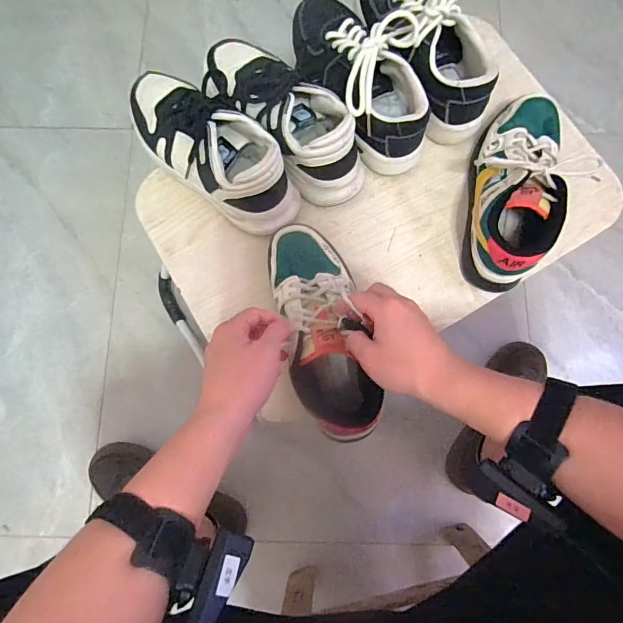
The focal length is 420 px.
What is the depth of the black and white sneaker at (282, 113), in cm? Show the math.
Edges: (219, 41), (359, 191)
True size parallel to the image plane ≈ 26.9 cm
Size in pixels = √((359 - 219)² + (191 - 41)²) = 205 px
Depth = focal length · true size / size in pixels = 420 · 26.9 / 205 = 55.1 cm
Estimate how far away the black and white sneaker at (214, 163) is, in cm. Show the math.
Edges: (131, 86), (297, 215)
True size parallel to the image plane ≈ 26.8 cm
Size in pixels = √((297 - 131)² + (215 - 86)²) = 210 px
Depth = focal length · true size / size in pixels = 420 · 26.8 / 210 = 53.6 cm
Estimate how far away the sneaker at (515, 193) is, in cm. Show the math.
Edges: (529, 95), (510, 288)
True size parallel to the image plane ≈ 24.6 cm
Size in pixels = √((529 - 510)² + (288 - 95)²) = 194 px
Depth = focal length · true size / size in pixels = 420 · 24.6 / 194 = 53.3 cm
